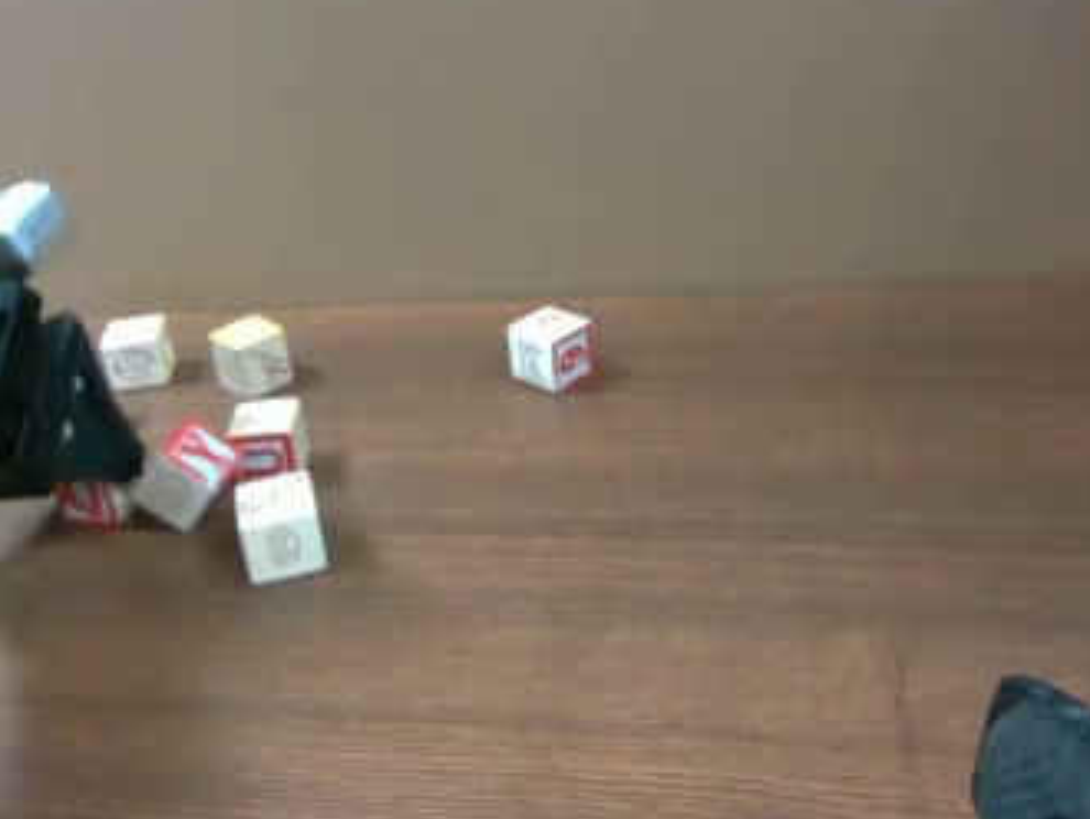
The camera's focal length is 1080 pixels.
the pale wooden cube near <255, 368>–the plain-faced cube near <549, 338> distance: 15cm
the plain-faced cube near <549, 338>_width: 4cm
